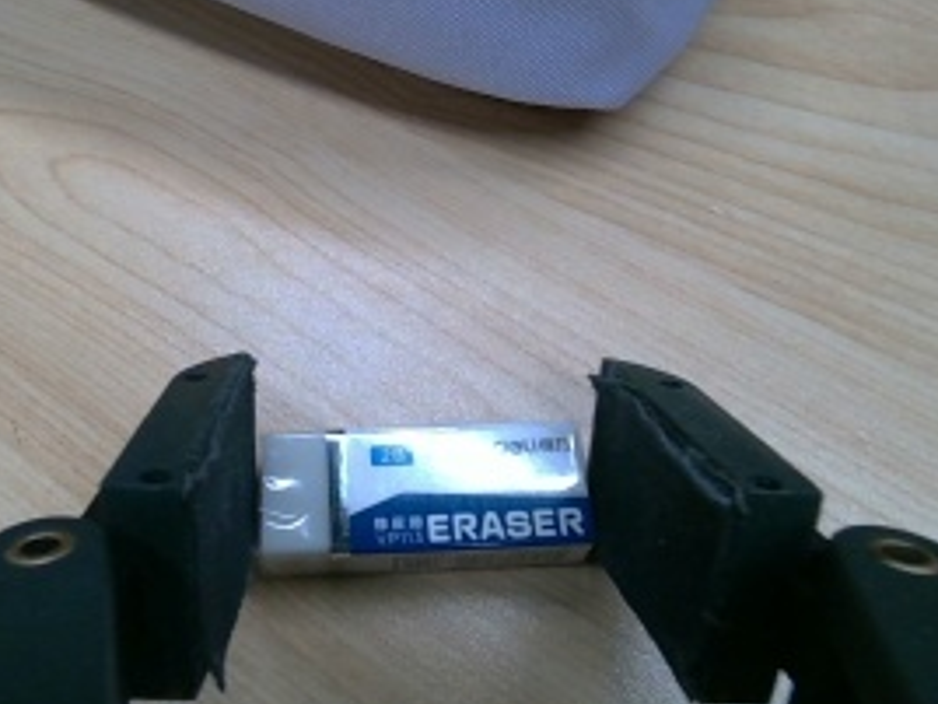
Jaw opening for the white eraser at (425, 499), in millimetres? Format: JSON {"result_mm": 17}
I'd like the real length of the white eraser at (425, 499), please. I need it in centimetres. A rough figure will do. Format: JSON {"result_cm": 4}
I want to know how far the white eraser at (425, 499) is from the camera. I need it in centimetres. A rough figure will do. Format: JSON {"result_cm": 9}
